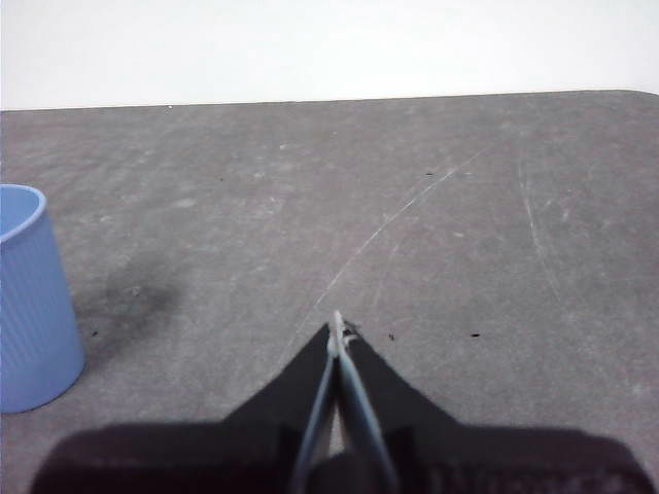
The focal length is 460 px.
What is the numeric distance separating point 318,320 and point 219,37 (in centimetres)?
52.7

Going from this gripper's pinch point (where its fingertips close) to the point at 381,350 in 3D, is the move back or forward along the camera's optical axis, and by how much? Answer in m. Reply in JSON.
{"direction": "forward", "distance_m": 0.151}

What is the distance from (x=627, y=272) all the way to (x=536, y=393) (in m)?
0.144

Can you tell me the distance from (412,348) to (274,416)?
0.705 ft

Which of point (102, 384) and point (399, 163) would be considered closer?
point (102, 384)

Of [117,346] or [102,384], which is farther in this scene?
[117,346]

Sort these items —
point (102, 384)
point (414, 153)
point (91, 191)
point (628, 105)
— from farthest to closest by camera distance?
point (628, 105), point (414, 153), point (91, 191), point (102, 384)

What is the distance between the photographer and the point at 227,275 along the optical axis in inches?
13.95

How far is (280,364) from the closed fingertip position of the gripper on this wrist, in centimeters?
15.5

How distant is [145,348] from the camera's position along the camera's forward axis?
0.958ft

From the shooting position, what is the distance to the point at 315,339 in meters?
0.116

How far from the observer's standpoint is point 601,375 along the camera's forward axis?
262 mm

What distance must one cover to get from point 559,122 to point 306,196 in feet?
1.184

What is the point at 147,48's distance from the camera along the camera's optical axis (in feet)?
2.231

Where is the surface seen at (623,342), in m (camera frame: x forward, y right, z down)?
(0.281, 0.172, 0.058)

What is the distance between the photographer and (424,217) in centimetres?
41.5

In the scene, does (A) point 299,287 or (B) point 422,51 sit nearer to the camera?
(A) point 299,287

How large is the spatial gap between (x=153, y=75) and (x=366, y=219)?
0.475 metres

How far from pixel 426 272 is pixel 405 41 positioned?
1.484 feet

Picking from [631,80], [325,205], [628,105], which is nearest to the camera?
[325,205]

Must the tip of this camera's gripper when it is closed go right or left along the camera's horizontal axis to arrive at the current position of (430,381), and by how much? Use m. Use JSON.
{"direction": "right", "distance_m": 0.053}

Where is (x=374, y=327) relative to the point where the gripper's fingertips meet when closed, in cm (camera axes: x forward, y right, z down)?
(16.7, 2.4, 2.8)

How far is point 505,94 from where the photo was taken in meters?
0.712

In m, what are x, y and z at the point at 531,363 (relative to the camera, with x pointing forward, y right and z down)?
(0.270, 0.112, 0.069)

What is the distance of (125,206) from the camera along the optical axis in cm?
45.2

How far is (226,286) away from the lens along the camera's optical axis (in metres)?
0.342

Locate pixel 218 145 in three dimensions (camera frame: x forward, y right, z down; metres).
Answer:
(0.580, -0.148, -0.125)
